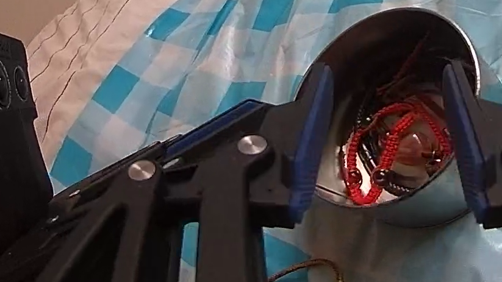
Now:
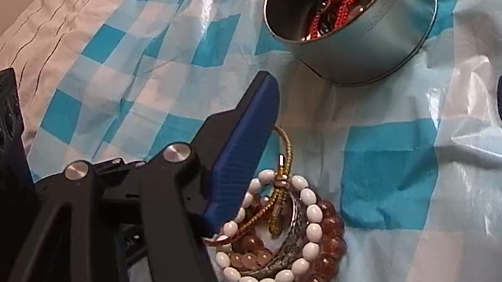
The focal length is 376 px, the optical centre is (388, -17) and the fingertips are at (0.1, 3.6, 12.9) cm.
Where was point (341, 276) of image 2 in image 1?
out of view
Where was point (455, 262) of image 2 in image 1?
out of view
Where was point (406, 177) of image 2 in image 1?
out of view
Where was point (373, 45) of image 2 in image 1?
[432, 195]
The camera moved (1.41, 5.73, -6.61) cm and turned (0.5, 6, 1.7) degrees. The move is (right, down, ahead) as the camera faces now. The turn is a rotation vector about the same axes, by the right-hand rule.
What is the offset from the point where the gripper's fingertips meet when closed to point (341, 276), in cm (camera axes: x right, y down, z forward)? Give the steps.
Match in image 1: out of view, so can't triangulate
Depth by eye ≈ 12.9 cm
Right of the camera ≈ -2.1 cm
Down from the camera ≈ 13.1 cm
From the fingertips = (right, down, depth) - fingertips = (-2.1, 13.1, 12.9) - (0.1, 3.6, 12.9) = (-2.2, 9.5, 0.0) cm
Would closing now pinch that exact spot? no
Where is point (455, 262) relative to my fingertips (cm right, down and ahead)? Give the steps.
Match in image 1: out of view, so can't triangulate
Depth by eye ≈ 11.0 cm
Right of the camera ≈ 2.5 cm
Down from the camera ≈ 10.4 cm
From the fingertips = (right, down, depth) - fingertips = (2.5, 10.4, 11.0) - (0.1, 3.6, 12.9) = (2.4, 6.8, -1.9) cm
Would closing now pinch that exact spot? no
